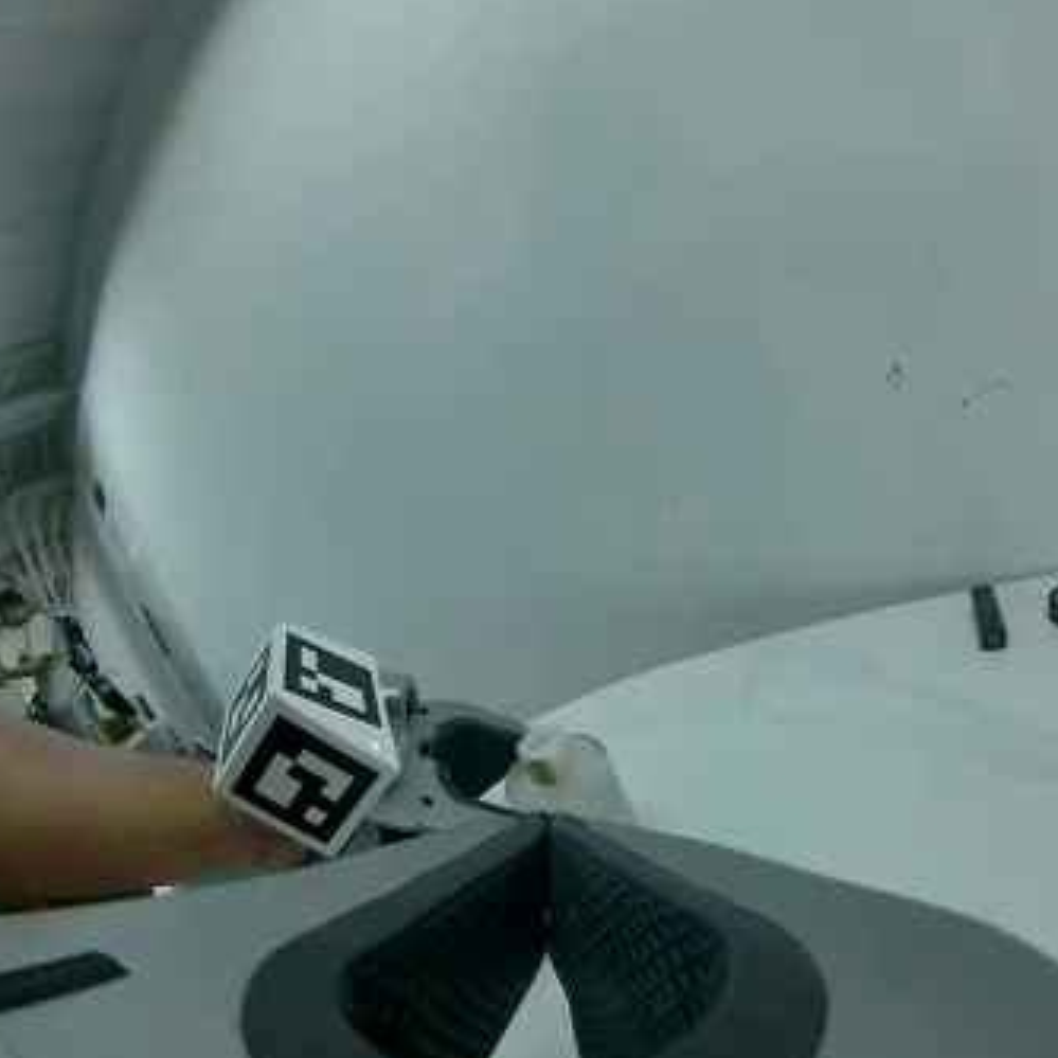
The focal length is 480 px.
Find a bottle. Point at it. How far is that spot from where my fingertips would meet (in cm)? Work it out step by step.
Where the fingertips would meet: pixel (528, 820), depth ≈ 10.7 cm
Bottle: pixel (567, 770), depth ≈ 27.6 cm
Ahead = object depth − fingertip depth = 27.6 − 10.7 = 16.9 cm
Right of the fingertips ≈ 1.3 cm
Down from the fingertips ≈ 5.2 cm
Distance = √(ahead² + right² + down²) = √(16.9² + 1.3² + 5.2²) = 17.7 cm
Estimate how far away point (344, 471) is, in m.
0.770
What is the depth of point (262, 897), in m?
0.063
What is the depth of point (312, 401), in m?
0.742
